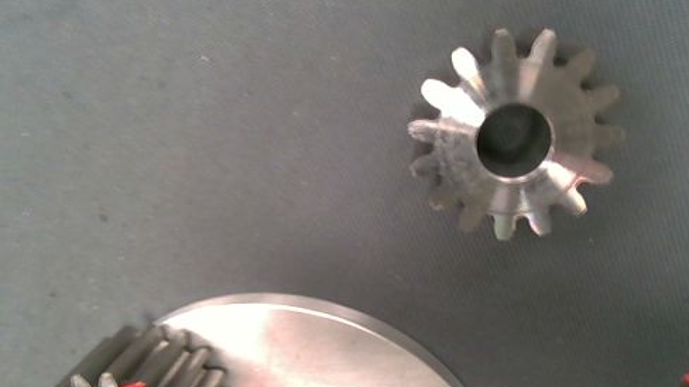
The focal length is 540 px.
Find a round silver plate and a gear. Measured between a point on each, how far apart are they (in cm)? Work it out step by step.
Round silver plate: pixel (319, 370), depth ≈ 15.0 cm
Gear: pixel (517, 134), depth ≈ 11.3 cm
Offset across the image ≈ 7.3 cm
Depth offset = 15.0 - 11.3 = 3.7 cm
Straight-line distance = √(offset across the image² + depth offset²) = √(7.3² + 3.7²) = 8.2 cm
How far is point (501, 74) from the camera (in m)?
0.102
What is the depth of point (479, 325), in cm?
14.9
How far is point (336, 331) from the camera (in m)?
0.145
